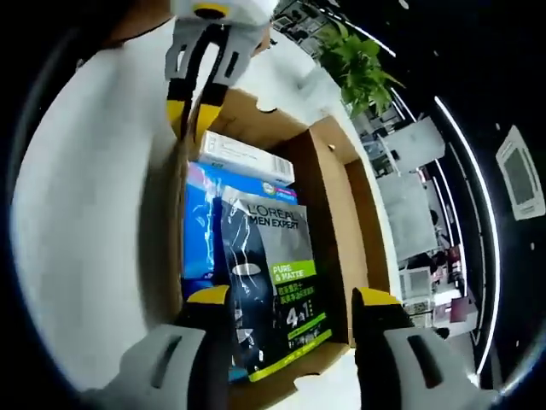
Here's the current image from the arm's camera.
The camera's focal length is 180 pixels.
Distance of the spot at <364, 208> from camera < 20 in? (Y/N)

Y

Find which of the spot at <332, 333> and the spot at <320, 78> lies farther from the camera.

spot at <320, 78>

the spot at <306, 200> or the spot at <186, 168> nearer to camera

spot at <186, 168>

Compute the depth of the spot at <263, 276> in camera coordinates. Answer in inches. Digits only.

5.5

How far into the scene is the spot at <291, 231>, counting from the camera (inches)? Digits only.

7.3

